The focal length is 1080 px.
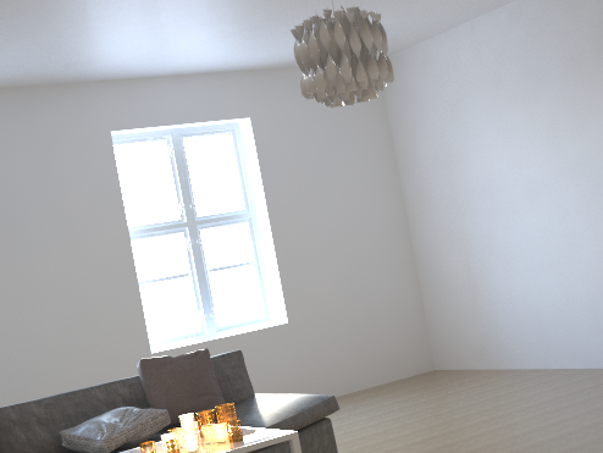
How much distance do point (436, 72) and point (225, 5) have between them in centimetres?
278

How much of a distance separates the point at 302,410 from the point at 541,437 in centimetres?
138

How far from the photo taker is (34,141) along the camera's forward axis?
8019 mm

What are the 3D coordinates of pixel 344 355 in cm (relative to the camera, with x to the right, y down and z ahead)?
(37, 109, 910)

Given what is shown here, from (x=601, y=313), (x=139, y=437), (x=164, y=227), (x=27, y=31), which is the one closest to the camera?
(x=139, y=437)

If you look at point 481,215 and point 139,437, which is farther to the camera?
point 481,215

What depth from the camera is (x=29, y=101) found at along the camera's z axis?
26.4 ft

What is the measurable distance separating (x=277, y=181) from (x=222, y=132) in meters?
0.61

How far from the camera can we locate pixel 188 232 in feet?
28.7

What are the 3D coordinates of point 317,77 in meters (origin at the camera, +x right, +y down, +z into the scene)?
(0.06, -0.54, 3.92)

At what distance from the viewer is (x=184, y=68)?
27.6 ft

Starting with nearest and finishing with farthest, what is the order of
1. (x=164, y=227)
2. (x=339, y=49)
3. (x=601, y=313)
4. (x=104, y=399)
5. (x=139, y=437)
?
(x=339, y=49)
(x=139, y=437)
(x=104, y=399)
(x=601, y=313)
(x=164, y=227)

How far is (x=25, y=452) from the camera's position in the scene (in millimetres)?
5402

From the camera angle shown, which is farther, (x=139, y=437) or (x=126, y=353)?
(x=126, y=353)

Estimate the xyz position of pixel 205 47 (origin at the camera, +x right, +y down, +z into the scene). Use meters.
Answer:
(-0.68, -1.27, 7.75)

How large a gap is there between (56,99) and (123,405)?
320 centimetres

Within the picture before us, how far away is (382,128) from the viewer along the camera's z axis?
31.4ft

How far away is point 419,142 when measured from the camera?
30.4 feet

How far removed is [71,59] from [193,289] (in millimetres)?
2233

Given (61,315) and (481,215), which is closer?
(61,315)

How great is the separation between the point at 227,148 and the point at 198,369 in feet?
11.7

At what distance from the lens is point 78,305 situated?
8.04m

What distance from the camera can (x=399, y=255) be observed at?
9488 mm
